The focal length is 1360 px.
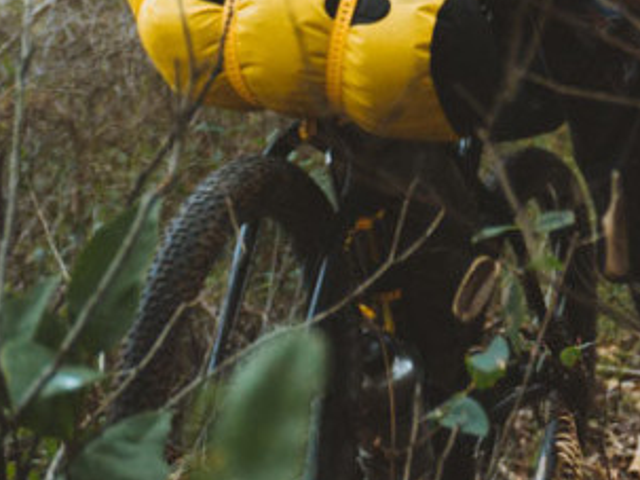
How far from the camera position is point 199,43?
2481 millimetres

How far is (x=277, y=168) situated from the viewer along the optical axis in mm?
2718

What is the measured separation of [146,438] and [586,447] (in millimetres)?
2085

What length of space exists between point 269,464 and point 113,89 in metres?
4.87

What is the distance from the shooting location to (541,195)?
3.80 metres

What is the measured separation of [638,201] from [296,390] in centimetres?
277

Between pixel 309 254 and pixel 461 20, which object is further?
pixel 309 254

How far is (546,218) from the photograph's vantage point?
102 inches

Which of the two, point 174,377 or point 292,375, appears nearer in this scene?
point 292,375

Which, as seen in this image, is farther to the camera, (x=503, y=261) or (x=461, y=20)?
(x=503, y=261)

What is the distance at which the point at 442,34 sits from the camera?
2410 mm

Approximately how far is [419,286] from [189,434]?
633 mm

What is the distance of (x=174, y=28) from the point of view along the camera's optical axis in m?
2.50

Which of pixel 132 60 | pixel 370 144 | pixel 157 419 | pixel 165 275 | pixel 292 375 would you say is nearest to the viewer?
pixel 292 375

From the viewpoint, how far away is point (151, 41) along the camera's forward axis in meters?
2.53

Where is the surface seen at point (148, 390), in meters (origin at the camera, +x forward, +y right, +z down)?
(2.28, -0.28, 0.25)

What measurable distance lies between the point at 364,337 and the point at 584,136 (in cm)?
80

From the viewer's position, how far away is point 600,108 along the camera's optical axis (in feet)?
10.7

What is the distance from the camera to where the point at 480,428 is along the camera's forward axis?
8.09 ft

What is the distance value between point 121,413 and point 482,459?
56.2 inches

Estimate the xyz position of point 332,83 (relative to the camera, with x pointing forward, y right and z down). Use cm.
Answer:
(245, 2, -28)

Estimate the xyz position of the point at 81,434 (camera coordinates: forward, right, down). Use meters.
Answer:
(1.54, -0.27, 0.22)

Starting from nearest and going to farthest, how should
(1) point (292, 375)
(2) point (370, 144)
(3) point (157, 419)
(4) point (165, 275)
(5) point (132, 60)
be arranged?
(1) point (292, 375) → (3) point (157, 419) → (4) point (165, 275) → (2) point (370, 144) → (5) point (132, 60)
